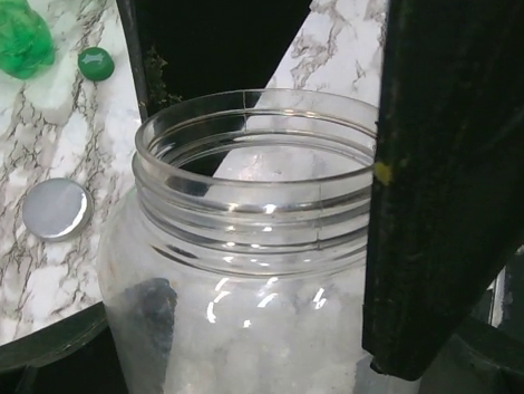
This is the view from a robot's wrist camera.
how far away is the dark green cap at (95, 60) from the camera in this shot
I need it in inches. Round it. 15 in
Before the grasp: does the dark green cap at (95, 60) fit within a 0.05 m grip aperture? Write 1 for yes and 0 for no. 1
